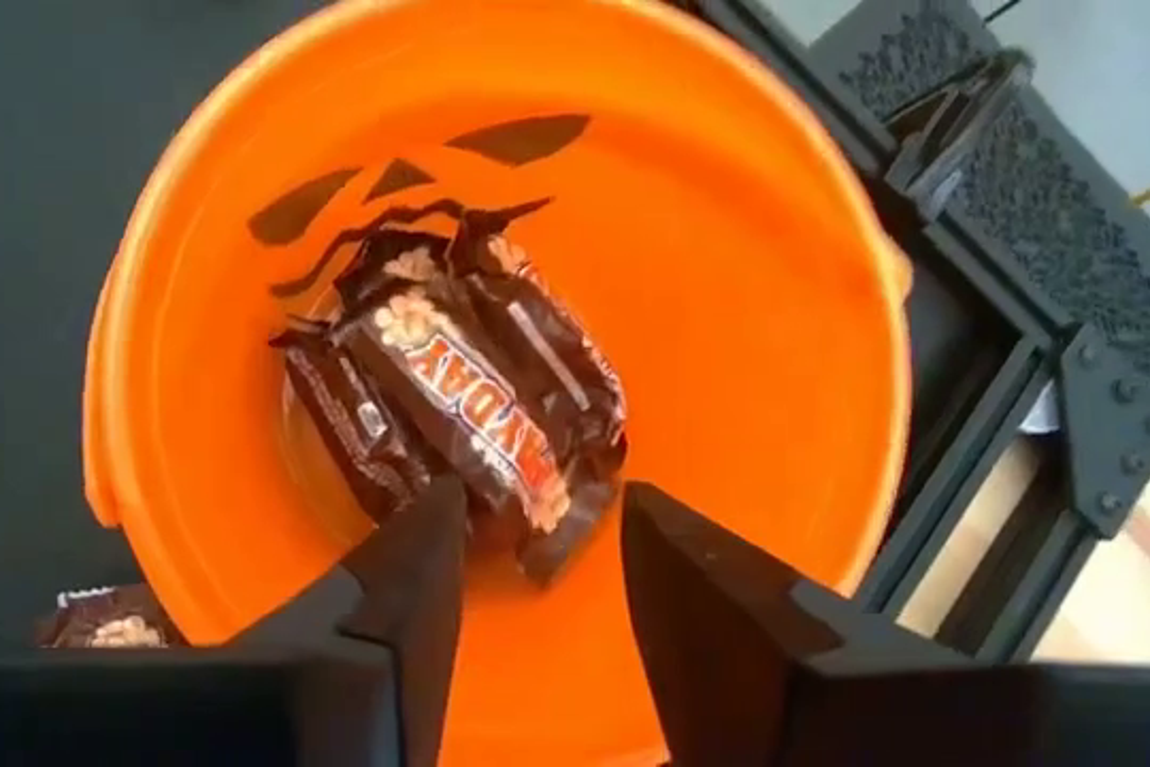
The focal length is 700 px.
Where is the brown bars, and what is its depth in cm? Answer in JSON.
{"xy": [448, 395], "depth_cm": 18.3}
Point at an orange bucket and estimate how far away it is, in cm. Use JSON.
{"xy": [141, 278], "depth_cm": 10.9}
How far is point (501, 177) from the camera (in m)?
0.189
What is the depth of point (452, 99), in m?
0.154
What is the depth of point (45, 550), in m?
0.204
